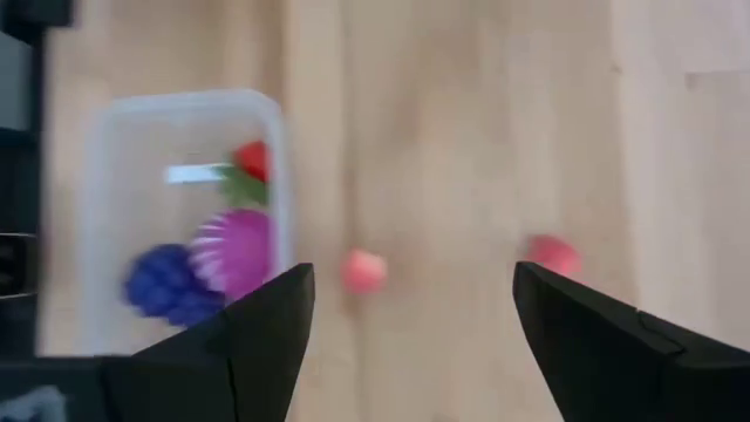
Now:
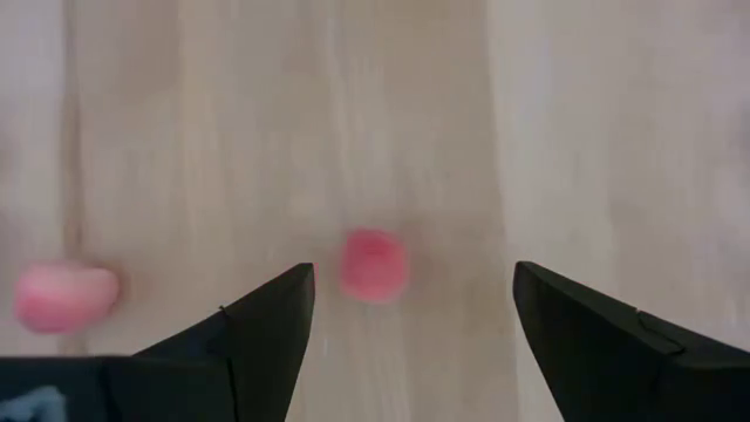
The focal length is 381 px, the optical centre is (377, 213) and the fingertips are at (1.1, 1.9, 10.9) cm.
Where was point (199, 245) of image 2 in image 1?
[435, 244]
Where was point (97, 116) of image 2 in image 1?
[368, 155]
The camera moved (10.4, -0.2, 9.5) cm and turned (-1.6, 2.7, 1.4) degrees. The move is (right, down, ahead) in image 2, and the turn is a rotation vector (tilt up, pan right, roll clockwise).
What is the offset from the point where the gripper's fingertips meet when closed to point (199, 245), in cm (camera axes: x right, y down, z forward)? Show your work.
Match in image 1: (435, 244)
Lens distortion: small
With the camera's turn undone = (435, 244) rotated by (1.6, -2.7, -1.4) degrees = (417, 232)
Parallax in x = 417 - 199 = 218 px
Pixels from centre = 417 - 377 = 40 px
Depth = (focal length × move right - pixels from centre × move ahead) / parallax = (381 × 10.4 - 40 × 9.5) / 218 = (3962.4 - 380) / 218 = 3582.4 / 218 = 16.4 cm
Right of the camera = (x - centre x) × depth / focal length = (199 - 377) × 16.4 / 381 = -7.7 cm
Down from the camera = (y - centre y) × depth / focal length = (245 - 213) × 16.4 / 381 = 1.4 cm
Offset = (right, down, depth) - fingertips = (-7.7, 1.4, 16.4) - (1.1, 1.9, 10.9) = (-8.8, -0.5, 5.5) cm
Between the fingers? no
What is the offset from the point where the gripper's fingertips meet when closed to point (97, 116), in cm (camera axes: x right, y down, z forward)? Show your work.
Match in image 1: (368, 155)
Lens distortion: small
With the camera's turn undone = (368, 155) rotated by (1.6, -2.7, -1.4) degrees = (348, 144)
Parallax in x = 348 - 97 = 251 px
Pixels from centre = 348 - 377 = -29 px
Depth = (focal length × move right - pixels from centre × move ahead) / parallax = (381 × 10.4 - (-29) × 9.5) / 251 = (3962.4 - (-275.5)) / 251 = 4237.9 / 251 = 16.9 cm
Right of the camera ≈ -12.6 cm
Down from the camera ≈ -4.3 cm
Offset = (right, down, depth) - fingertips = (-12.6, -4.3, 16.9) - (1.1, 1.9, 10.9) = (-13.7, -6.2, 6.0) cm
Between the fingers? no
